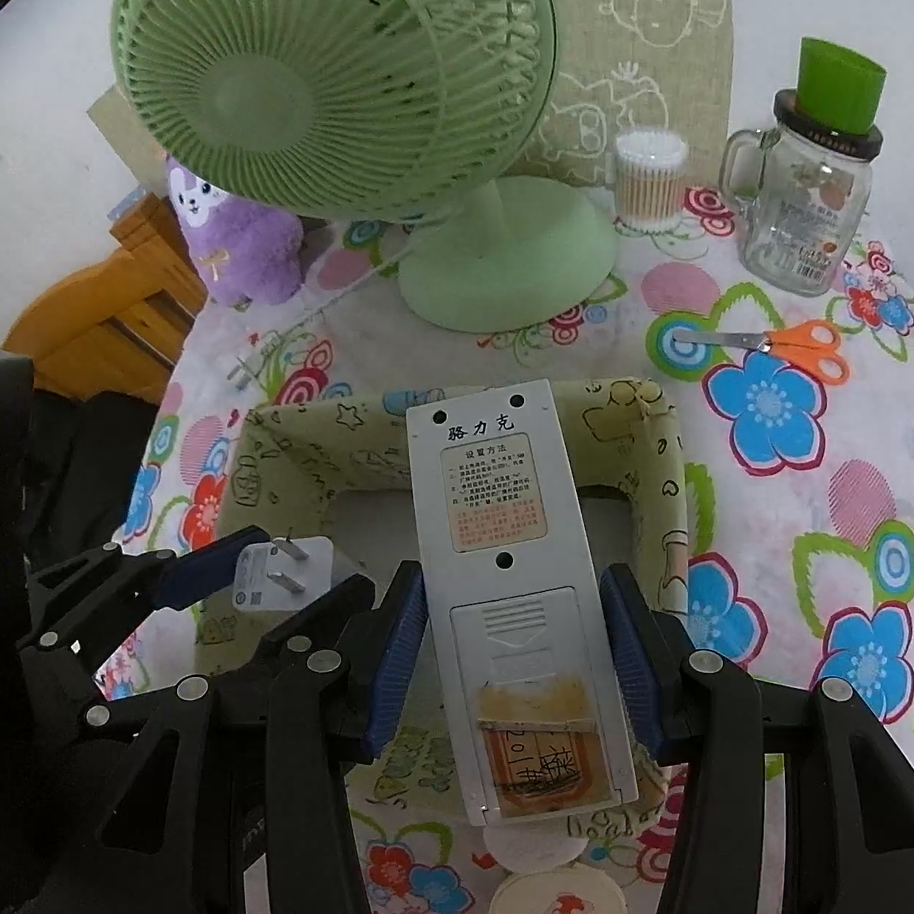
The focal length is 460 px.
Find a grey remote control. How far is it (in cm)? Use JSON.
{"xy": [510, 588], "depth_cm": 11.1}
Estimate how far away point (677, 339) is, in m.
0.280
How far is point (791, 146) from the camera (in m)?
0.185
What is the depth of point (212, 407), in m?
0.342
